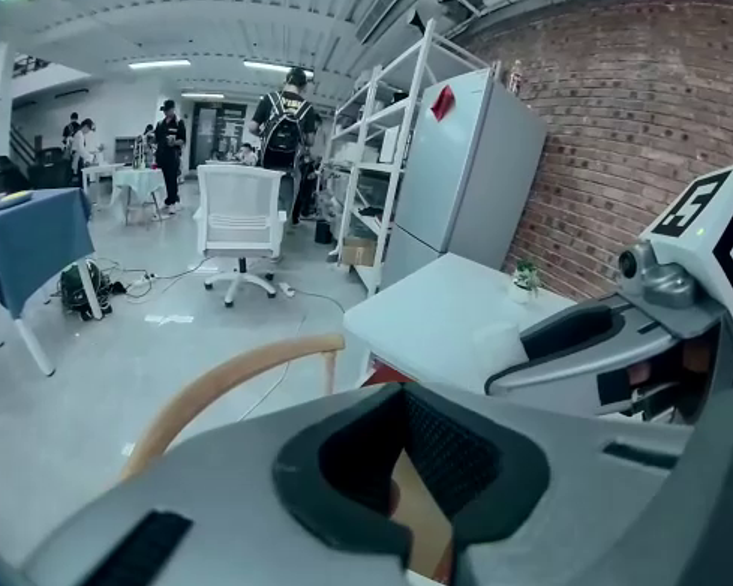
Prompt: Can you tell how far the spot at (x=225, y=125) is from the camera? Roughly is fine.
Response: 4.3 meters

Prompt: Tell me which of the spot at (x=329, y=119) and the spot at (x=517, y=210) is more distant from the lens.
Response: The spot at (x=329, y=119)

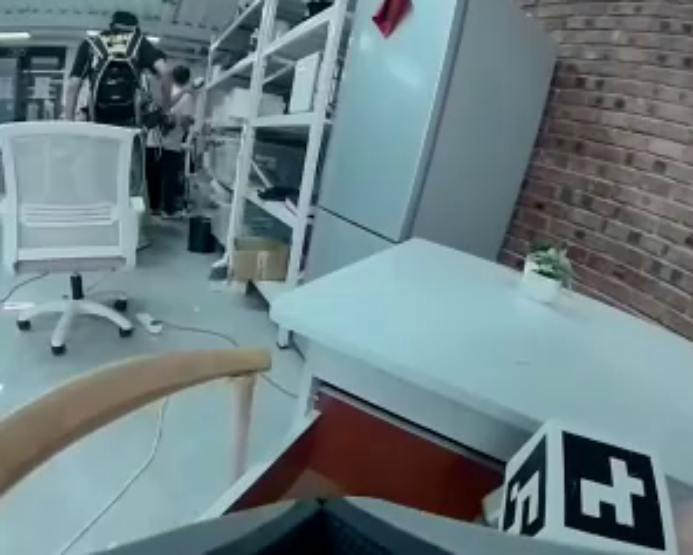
Prompt: Can you tell how far the spot at (x=429, y=476) is from the camera? Roughly is fine.
Response: 0.4 meters

Prompt: Tell me which of the spot at (x=607, y=448) and the spot at (x=368, y=99) is more distant from the lens.
Response: The spot at (x=368, y=99)

